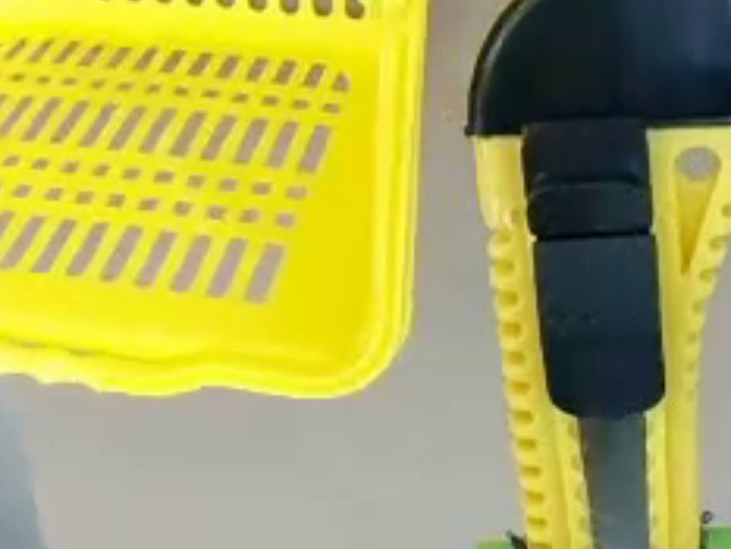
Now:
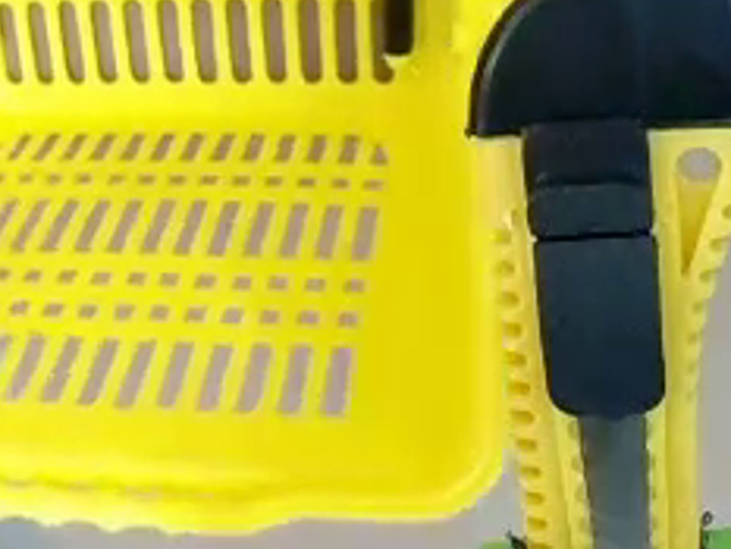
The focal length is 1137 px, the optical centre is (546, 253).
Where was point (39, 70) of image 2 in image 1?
out of view
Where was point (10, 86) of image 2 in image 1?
out of view
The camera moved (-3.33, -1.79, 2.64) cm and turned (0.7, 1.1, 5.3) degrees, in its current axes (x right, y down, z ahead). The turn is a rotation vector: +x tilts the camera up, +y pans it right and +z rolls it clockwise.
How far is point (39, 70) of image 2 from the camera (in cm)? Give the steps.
Same point in image 1: out of view, so can't triangulate
Depth ~ 42.5 cm
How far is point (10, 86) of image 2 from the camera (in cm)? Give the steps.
Same point in image 1: out of view, so can't triangulate
Depth ~ 42.4 cm
